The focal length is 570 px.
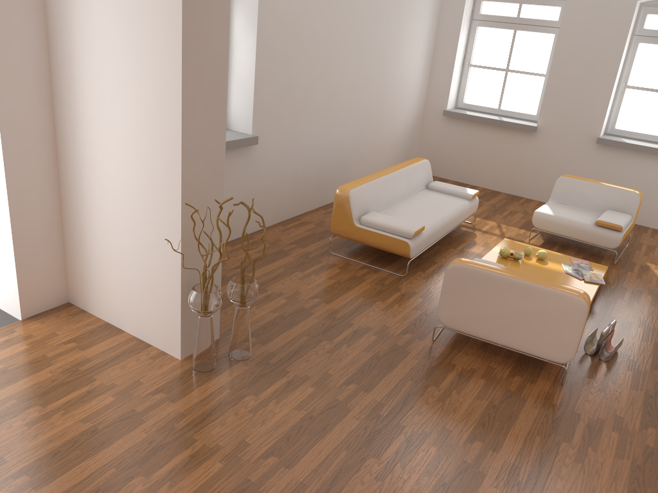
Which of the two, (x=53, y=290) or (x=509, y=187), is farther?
(x=509, y=187)

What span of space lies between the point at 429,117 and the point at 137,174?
5992 mm

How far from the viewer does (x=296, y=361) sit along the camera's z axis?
368 centimetres

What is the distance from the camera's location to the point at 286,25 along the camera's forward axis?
5271mm

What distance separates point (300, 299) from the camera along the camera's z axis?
14.7 ft

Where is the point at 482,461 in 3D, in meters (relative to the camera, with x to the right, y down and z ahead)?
(0.81, 1.13, 2.99)

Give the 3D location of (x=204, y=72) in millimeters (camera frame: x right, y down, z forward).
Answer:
(-666, -931, 3052)

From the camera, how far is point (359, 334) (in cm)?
407

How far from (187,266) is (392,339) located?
155 cm

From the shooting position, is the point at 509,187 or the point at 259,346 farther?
the point at 509,187

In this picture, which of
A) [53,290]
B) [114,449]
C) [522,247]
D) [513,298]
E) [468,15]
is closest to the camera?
[114,449]

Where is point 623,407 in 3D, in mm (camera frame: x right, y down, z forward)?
(1842, 1011, 3564)

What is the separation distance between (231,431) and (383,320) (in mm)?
1644

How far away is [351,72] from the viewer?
6.46 meters

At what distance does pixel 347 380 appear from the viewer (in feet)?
11.6

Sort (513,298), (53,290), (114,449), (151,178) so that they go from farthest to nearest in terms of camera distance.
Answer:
1. (53,290)
2. (513,298)
3. (151,178)
4. (114,449)

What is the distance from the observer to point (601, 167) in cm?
741

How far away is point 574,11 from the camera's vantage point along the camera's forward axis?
23.3ft

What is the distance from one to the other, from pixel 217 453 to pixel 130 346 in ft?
3.72

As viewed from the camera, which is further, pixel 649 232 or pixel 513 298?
pixel 649 232

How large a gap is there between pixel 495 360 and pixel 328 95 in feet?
11.5

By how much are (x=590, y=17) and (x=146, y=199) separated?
622 centimetres

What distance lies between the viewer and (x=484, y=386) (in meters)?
3.62
